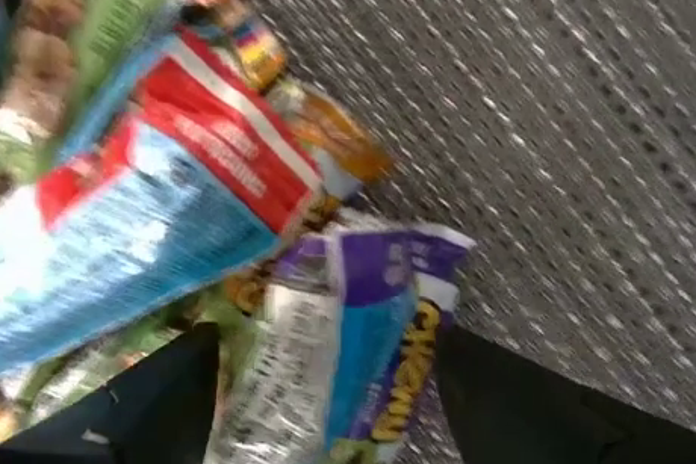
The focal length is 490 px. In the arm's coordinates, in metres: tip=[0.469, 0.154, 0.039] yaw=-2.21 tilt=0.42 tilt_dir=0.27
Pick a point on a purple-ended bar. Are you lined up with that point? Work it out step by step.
Purple-ended bar: pixel (341, 377)
Going straight down, the gripper lands at: (328, 343)
Gap right in the image ≈ 0.006 m
Gap up in the image ≈ -0.002 m
Image right, in the arm's axes = (cos(yaw), sin(yaw)) = (cos(-2.21), sin(-2.21)) = (-0.597, -0.803)
Image up, in the arm's axes = (-sin(yaw), cos(yaw)) = (0.803, -0.597)
Move = gap right × image right + gap up × image up = 0.006 × (-0.597, -0.803) + (-0.002) × (0.803, -0.597) = (-0.005, -0.004) m
Target = tip + move = (0.469, 0.154) + (-0.005, -0.004) = (0.464, 0.150) m
Distance to move = √((-0.005)² + (-0.004)²) = 0.006 m
Lined up (within 0.02 m)? 0.006 < 0.02, so yes
